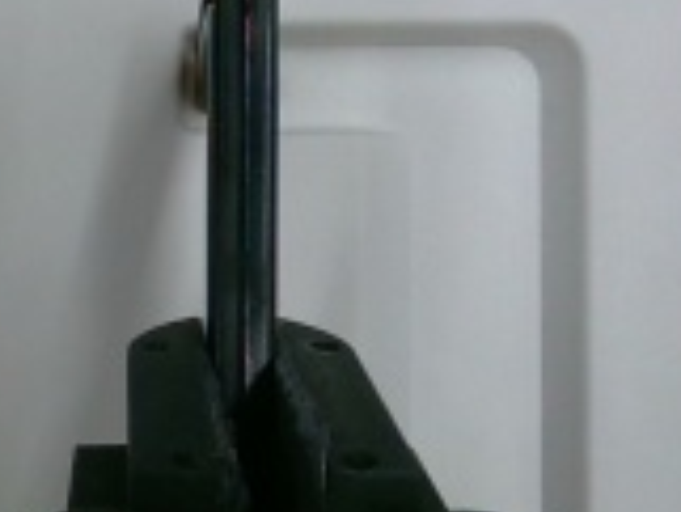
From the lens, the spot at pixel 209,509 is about 7.2 cm away.
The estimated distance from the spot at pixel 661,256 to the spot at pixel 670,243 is 0.2 cm.
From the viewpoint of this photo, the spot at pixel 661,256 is 14.2 cm away.
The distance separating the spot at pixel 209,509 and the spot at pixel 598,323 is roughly 8.1 cm.
